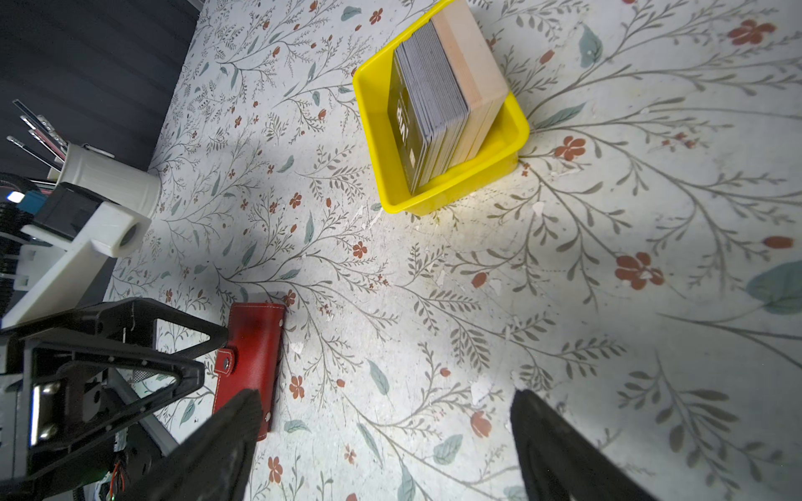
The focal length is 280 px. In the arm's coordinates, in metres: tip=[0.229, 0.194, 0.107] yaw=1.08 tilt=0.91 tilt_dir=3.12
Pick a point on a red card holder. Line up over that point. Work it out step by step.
Red card holder: at (246, 362)
Where the gripper would land: (468, 380)
Offset right in the image ≈ -0.188 m
Offset up in the image ≈ 0.004 m
Image right, in the arm's axes = (cos(yaw), sin(yaw)) = (cos(1.08), sin(1.08)) = (0.471, 0.882)
Image up, in the arm's axes = (-sin(yaw), cos(yaw)) = (-0.882, 0.471)
Move = offset right × image right + offset up × image up = -0.188 × (0.471, 0.882) + 0.004 × (-0.882, 0.471) = (-0.092, -0.164) m
Goal = tip + move = (0.229, 0.194) + (-0.092, -0.164) = (0.137, 0.030) m
Distance to move = √((-0.092)² + (-0.164)²) = 0.188 m
Lined up before moving (within 0.02 m)? 0.188 ≥ 0.02, so no
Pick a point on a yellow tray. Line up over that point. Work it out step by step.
Yellow tray: at (494, 162)
Where the gripper would land: (468, 380)
Offset right in the image ≈ 0.035 m
Offset up in the image ≈ 0.108 m
Image right, in the arm's axes = (cos(yaw), sin(yaw)) = (cos(1.08), sin(1.08)) = (0.471, 0.882)
Image up, in the arm's axes = (-sin(yaw), cos(yaw)) = (-0.882, 0.471)
Move = offset right × image right + offset up × image up = 0.035 × (0.471, 0.882) + 0.108 × (-0.882, 0.471) = (-0.079, 0.082) m
Goal = tip + move = (0.229, 0.194) + (-0.079, 0.082) = (0.150, 0.276) m
Distance to move = √((-0.079)² + 0.082²) = 0.114 m
Lined up before moving (within 0.02 m)? 0.114 ≥ 0.02, so no
